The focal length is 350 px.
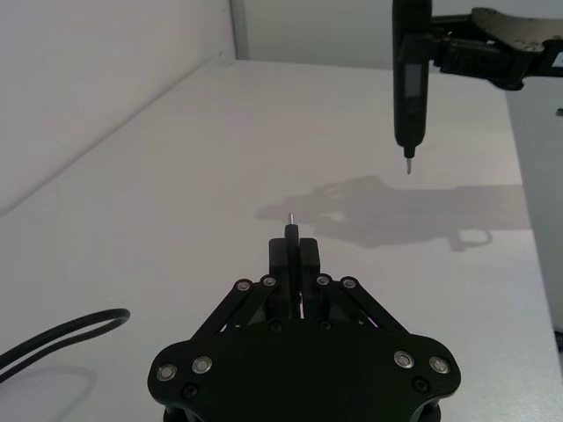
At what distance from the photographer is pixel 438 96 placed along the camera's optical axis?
0.484 meters

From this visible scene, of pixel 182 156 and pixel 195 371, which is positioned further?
pixel 182 156

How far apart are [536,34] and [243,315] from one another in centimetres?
24.6

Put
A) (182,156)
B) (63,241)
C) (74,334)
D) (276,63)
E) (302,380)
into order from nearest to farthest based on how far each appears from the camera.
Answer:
1. (302,380)
2. (74,334)
3. (63,241)
4. (182,156)
5. (276,63)

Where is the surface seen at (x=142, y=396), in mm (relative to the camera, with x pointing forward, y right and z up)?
(217, -88, -116)

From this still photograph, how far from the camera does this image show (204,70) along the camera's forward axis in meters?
0.622

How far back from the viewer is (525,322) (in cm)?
23.5

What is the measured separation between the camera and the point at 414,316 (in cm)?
24.5

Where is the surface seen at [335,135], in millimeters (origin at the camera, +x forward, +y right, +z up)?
(426, 68, 94)

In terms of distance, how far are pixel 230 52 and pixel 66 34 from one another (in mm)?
429

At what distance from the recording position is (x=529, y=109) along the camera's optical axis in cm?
67.5

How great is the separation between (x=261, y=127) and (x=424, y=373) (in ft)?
1.305

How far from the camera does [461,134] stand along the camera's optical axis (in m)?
0.410

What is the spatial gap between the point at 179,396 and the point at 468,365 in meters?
0.201

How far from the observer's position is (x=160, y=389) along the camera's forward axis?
91mm

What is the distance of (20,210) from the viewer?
358mm

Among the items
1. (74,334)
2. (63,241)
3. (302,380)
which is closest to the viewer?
(302,380)

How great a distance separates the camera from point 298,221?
322 mm

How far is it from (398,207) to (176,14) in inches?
20.03

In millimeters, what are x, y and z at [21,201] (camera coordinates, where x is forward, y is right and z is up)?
(378, -286, 12)

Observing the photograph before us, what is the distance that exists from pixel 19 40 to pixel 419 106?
0.410 m

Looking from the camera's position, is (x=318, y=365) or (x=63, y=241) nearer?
(x=318, y=365)

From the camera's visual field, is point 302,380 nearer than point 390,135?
Yes
